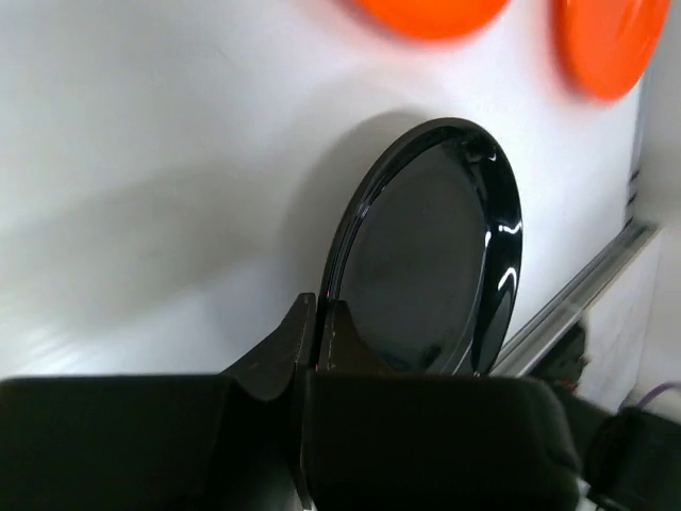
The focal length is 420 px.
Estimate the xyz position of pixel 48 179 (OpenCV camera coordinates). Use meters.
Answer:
(-0.090, -0.025, 0.128)

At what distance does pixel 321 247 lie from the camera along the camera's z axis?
7.90 inches

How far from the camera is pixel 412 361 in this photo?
0.223 meters

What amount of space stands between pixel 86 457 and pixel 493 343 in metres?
0.259

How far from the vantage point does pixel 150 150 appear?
0.471 ft

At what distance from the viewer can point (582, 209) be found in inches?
14.55

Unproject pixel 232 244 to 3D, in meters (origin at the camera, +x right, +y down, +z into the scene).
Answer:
(-0.044, -0.006, 0.172)

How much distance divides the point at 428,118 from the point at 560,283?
24.4 centimetres

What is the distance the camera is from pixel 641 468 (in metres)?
0.282

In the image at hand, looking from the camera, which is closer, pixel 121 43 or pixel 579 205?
pixel 121 43

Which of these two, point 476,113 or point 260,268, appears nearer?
point 260,268

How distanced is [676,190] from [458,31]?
414 millimetres

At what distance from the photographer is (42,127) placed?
12.4 centimetres

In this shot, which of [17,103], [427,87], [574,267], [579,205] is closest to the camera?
[17,103]

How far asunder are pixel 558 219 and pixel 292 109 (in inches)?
10.54

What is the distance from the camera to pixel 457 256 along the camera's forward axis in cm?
23.2

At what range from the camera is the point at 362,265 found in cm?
18.5

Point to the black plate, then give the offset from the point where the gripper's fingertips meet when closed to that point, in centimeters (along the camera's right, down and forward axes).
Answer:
(426, 266), offset (5.0, -1.3, 6.7)

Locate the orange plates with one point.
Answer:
(436,13)
